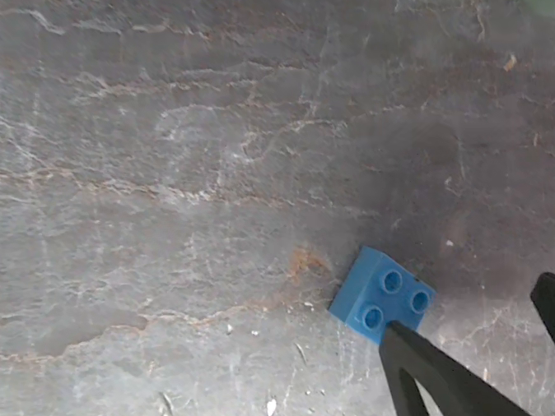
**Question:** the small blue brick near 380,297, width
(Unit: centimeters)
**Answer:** 3.7 centimetres.

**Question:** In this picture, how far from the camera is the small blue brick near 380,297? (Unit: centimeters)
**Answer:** 23.1 centimetres.

